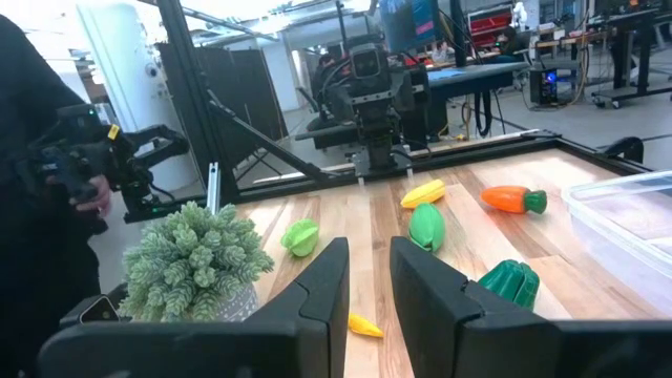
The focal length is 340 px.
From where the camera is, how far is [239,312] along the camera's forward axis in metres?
0.340

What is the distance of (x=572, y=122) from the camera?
147.83 inches

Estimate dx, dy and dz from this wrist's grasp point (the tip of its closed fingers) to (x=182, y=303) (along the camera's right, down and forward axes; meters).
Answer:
(-0.143, 0.078, 0.181)

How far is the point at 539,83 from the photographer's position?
4715mm

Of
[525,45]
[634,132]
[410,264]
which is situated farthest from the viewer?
[525,45]

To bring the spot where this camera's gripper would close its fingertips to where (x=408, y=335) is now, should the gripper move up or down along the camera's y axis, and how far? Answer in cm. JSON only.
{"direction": "down", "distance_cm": 1.8}

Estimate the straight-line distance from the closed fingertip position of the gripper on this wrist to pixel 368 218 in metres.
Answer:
0.476

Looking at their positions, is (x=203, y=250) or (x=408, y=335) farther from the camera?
(x=203, y=250)

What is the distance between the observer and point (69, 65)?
3.628 meters

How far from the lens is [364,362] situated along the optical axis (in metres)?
0.303

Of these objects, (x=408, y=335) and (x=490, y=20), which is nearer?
(x=408, y=335)

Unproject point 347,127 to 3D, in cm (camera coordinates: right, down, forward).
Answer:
(3.0, -20.7, 111.2)

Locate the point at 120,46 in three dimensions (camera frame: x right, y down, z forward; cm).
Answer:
(-223.8, -148.8, 347.9)

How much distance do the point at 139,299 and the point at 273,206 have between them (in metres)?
0.438

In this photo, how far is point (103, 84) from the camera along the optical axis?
11.474ft

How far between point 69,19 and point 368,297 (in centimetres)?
457.4

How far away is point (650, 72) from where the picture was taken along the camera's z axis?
4.266m

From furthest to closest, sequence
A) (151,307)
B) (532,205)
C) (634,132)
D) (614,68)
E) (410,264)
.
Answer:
(614,68) → (634,132) → (532,205) → (151,307) → (410,264)

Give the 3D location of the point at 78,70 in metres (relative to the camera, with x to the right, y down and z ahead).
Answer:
(-2.809, -1.304, 3.658)

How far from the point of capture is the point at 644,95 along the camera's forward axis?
3963 mm

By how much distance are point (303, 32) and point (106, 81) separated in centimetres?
232.3

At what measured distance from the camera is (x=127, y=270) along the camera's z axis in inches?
12.48

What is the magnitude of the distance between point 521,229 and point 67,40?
466.9 cm

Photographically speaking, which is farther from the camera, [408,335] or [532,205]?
[532,205]

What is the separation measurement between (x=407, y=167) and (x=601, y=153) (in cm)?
33.8

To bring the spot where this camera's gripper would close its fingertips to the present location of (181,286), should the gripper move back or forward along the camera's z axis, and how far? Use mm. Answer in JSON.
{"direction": "forward", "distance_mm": 189}

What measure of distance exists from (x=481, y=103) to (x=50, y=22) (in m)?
4.292
